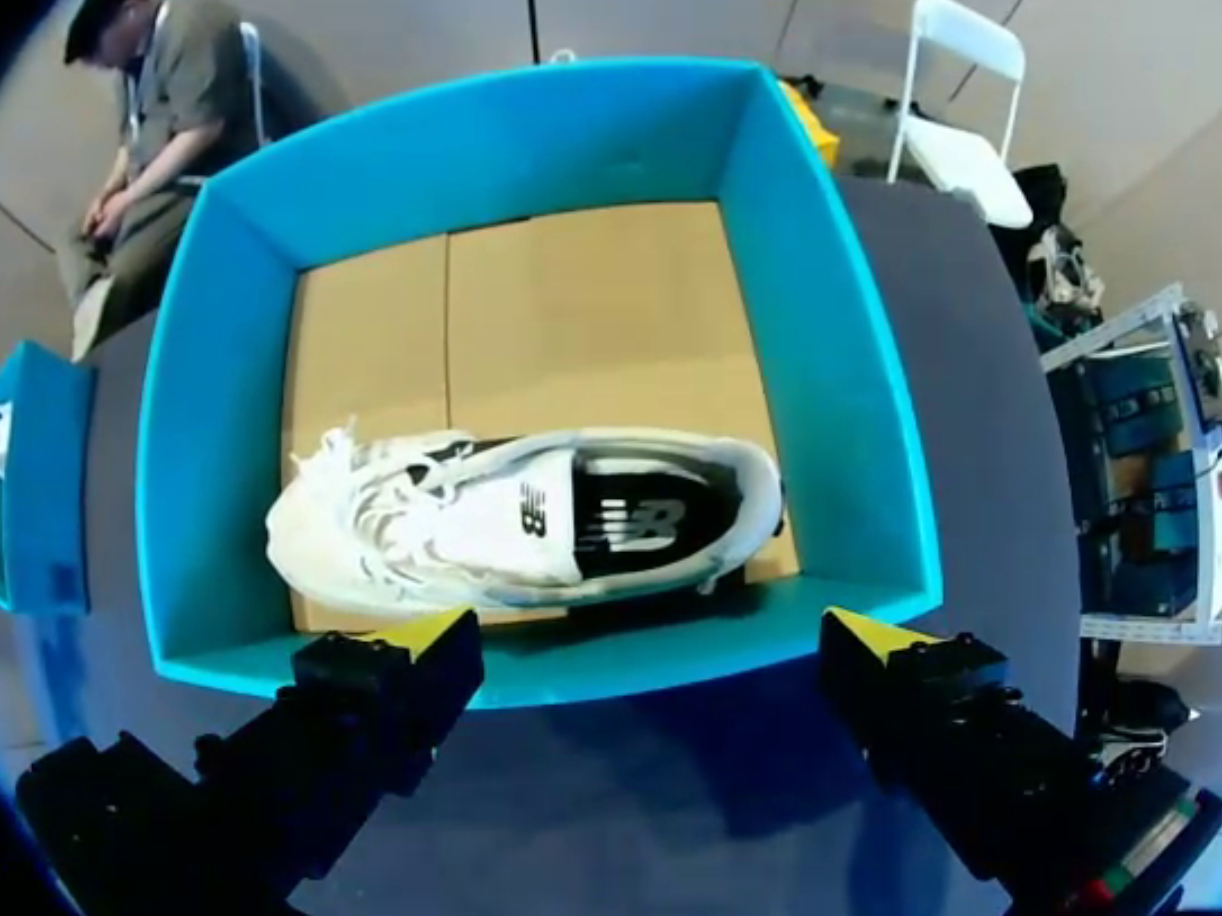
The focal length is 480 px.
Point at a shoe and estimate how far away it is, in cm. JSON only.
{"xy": [570, 518], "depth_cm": 17.6}
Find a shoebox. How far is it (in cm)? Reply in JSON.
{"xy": [586, 187], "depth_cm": 30.3}
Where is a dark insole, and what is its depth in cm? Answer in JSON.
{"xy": [635, 521], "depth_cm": 24.4}
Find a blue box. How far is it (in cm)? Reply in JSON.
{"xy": [606, 131], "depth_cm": 25.1}
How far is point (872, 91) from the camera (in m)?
1.373
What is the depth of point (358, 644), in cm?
7.2
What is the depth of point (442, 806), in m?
0.235
